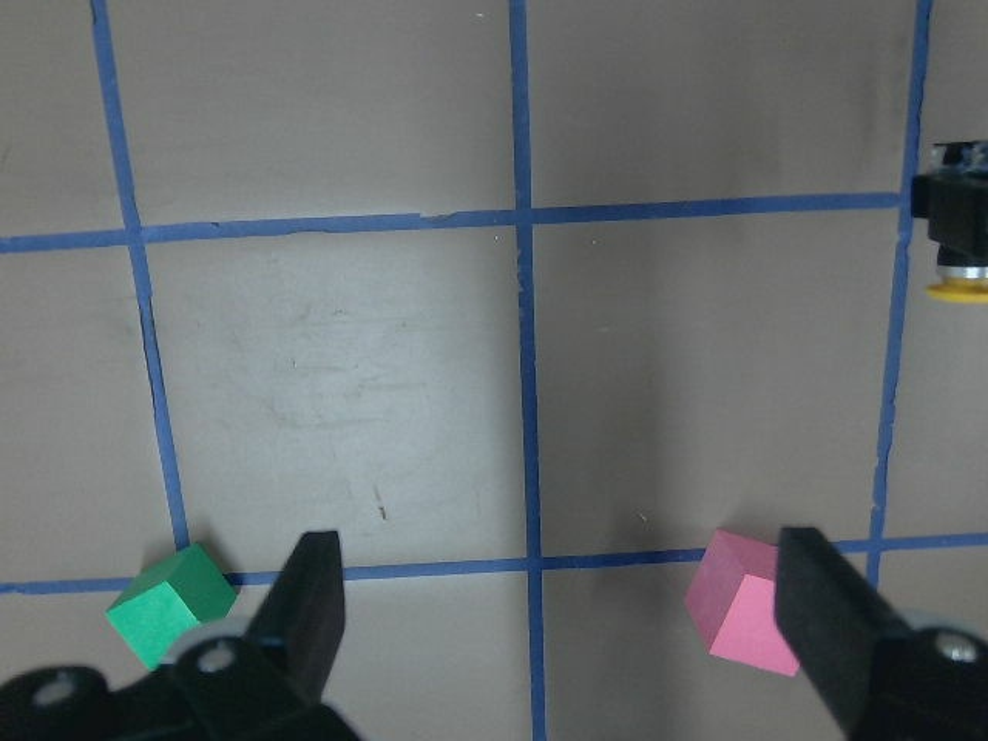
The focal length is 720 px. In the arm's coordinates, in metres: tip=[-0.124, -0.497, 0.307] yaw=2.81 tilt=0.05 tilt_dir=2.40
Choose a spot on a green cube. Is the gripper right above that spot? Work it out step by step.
Green cube: pixel (182, 593)
Going straight down, the gripper lands at: (514, 321)
Offset right in the image ≈ -0.214 m
Offset up in the image ≈ -0.164 m
Image right, in the arm's axes = (cos(yaw), sin(yaw)) = (cos(2.81), sin(2.81)) = (-0.946, 0.326)
Image up, in the arm's axes = (-sin(yaw), cos(yaw)) = (-0.326, -0.946)
Move = offset right × image right + offset up × image up = -0.214 × (-0.946, 0.326) + (-0.164) × (-0.326, -0.946) = (0.256, 0.085) m
New position = tip + move = (-0.124, -0.497) + (0.256, 0.085) = (0.132, -0.412) m
Length of the move = √(0.256² + 0.085²) = 0.270 m
Lined up (within 0.02 m)? 0.270 ≥ 0.02, so no
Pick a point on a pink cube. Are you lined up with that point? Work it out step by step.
Pink cube: pixel (732, 590)
Going straight down, the gripper lands at: (514, 321)
Offset right in the image ≈ 0.132 m
Offset up in the image ≈ -0.166 m
Image right, in the arm's axes = (cos(yaw), sin(yaw)) = (cos(2.81), sin(2.81)) = (-0.946, 0.326)
Image up, in the arm's axes = (-sin(yaw), cos(yaw)) = (-0.326, -0.946)
Move = offset right × image right + offset up × image up = 0.132 × (-0.946, 0.326) + (-0.166) × (-0.326, -0.946) = (-0.071, 0.200) m
New position = tip + move = (-0.124, -0.497) + (-0.071, 0.200) = (-0.195, -0.297) m
Length of the move = √((-0.071)² + 0.200²) = 0.212 m
Lined up (within 0.02 m)? 0.212 ≥ 0.02, so no
